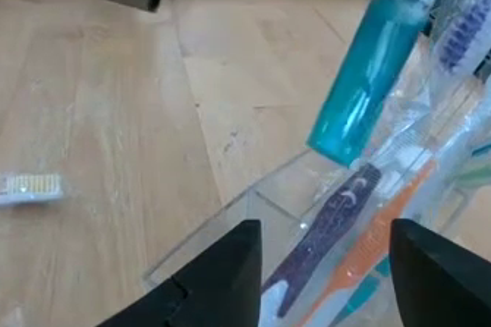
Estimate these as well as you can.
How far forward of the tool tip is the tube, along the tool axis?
9.3 cm
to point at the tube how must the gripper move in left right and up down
right: 2.6 cm, then up: 2.3 cm
